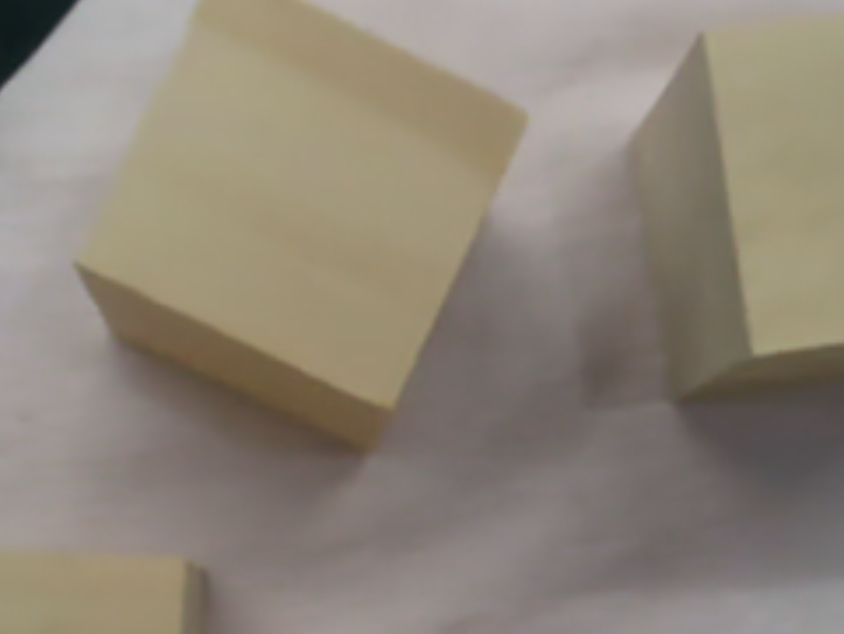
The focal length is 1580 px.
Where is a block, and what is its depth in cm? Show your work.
Pixel: (320, 155)
Edge pixels: (139, 134), (449, 282)
Size in pixels = sqrt((449 - 139)^2 + (282 - 134)^2) = 344 px
Real size ≈ 5.8 cm
Depth = focal length * real size / size in pixels = 1580 * 5.8 / 344 = 26.6 cm
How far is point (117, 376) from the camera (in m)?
0.32
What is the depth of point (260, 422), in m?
0.33
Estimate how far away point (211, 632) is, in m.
0.32
